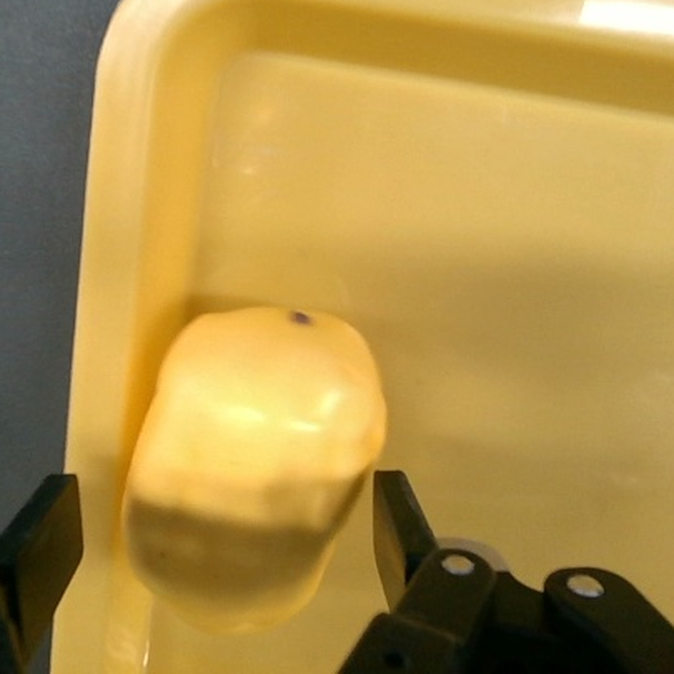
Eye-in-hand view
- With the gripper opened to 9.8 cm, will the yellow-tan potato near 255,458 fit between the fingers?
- yes
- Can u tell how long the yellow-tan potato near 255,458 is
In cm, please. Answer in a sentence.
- The length of the yellow-tan potato near 255,458 is about 9 cm.
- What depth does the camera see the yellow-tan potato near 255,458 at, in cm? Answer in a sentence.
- The camera is separated from the yellow-tan potato near 255,458 by 15 cm.
